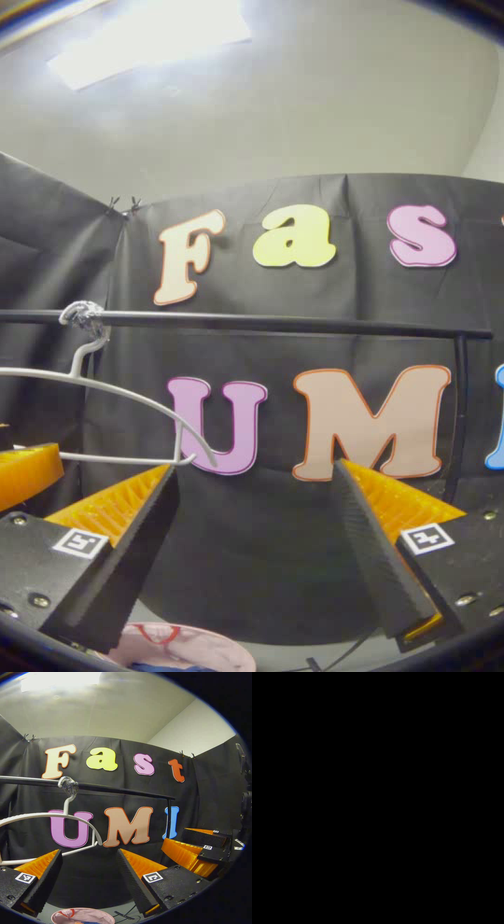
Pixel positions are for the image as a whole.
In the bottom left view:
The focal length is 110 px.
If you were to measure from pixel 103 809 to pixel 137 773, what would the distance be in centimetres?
36.3

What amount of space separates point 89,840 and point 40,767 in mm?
649

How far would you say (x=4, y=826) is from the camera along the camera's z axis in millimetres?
333

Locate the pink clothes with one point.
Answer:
(83, 916)

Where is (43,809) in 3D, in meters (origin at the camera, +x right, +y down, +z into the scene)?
(-0.481, 0.081, 0.532)

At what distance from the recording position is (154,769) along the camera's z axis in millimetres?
832

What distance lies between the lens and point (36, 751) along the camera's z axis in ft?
1.892

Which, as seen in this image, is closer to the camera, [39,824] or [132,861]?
[132,861]

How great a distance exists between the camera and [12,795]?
41.4 centimetres

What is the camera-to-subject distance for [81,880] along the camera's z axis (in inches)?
19.78

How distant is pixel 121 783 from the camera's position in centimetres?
69.3

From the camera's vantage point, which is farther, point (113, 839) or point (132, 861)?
point (113, 839)

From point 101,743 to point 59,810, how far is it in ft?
2.082

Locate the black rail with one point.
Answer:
(48, 783)

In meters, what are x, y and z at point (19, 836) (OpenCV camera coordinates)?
(-0.643, 0.292, 0.425)

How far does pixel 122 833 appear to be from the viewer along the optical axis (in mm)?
642

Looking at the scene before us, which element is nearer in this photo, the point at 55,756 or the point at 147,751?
the point at 55,756

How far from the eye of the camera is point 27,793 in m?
0.510

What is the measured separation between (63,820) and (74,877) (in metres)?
0.443
